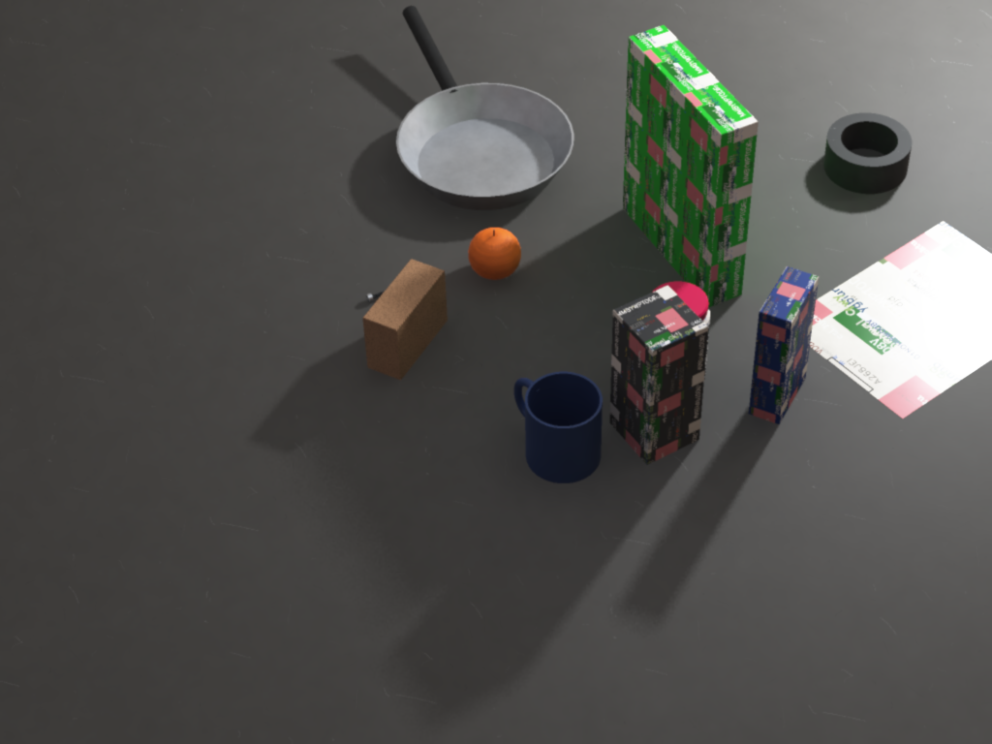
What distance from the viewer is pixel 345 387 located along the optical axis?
2394 millimetres

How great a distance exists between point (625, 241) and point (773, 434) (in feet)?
1.238

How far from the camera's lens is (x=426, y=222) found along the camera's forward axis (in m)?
2.599

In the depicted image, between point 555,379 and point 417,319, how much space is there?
8.21 inches

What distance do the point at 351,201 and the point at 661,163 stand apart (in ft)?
1.447

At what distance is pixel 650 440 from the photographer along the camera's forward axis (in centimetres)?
226.6

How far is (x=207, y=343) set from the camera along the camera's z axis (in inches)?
96.52

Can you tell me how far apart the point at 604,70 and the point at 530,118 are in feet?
0.542

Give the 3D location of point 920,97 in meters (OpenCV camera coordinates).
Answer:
(0.597, -0.386, 2.758)

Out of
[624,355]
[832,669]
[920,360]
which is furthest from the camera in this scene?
[920,360]

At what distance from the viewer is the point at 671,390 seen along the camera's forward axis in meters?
2.226

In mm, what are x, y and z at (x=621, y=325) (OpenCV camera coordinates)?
(141, -53, 2203)

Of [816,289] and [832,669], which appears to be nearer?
[832,669]

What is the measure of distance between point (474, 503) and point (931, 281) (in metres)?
0.681

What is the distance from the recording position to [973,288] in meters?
2.489

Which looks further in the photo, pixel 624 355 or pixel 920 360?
pixel 920 360

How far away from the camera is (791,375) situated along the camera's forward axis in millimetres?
2307

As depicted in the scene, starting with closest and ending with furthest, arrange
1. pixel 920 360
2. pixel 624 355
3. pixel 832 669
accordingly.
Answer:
pixel 832 669
pixel 624 355
pixel 920 360

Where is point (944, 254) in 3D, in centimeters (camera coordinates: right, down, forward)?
(57.9, -15.2, 253.4)

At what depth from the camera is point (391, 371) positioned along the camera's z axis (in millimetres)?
2396

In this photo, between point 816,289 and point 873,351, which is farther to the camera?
point 873,351

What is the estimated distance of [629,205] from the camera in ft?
8.483

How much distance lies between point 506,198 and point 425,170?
147 millimetres
